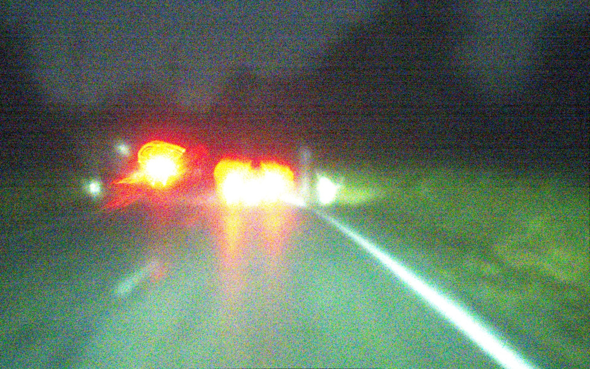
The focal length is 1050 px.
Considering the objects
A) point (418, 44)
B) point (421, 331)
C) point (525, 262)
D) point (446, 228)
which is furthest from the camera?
point (418, 44)

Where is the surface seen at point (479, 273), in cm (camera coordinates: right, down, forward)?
(275, 136, 1555)

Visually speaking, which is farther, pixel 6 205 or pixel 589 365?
pixel 6 205

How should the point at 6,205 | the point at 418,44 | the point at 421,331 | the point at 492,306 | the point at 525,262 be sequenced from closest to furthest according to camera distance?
the point at 421,331 → the point at 492,306 → the point at 525,262 → the point at 6,205 → the point at 418,44

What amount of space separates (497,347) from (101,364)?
10.9 feet

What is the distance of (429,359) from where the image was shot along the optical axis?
27.3 feet

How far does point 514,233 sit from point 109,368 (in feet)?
59.2

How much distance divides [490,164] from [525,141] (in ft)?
18.2

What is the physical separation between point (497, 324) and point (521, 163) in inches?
972

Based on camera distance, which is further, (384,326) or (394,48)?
(394,48)

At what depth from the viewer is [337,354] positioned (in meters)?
8.46

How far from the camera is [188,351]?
863cm

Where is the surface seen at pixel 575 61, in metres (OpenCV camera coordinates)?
(8.09, -3.38, 30.16)

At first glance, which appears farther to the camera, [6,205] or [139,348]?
[6,205]

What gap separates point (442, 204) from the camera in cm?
3656

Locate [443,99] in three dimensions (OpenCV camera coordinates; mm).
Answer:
(6708, -3590, 46855)

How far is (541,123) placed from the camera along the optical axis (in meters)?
29.9

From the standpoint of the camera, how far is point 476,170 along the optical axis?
129ft

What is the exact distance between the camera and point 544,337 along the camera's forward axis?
959 centimetres

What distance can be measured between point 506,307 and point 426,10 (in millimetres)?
35577

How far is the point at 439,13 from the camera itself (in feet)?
149

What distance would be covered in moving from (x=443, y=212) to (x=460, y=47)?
14.3m

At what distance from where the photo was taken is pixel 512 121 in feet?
113
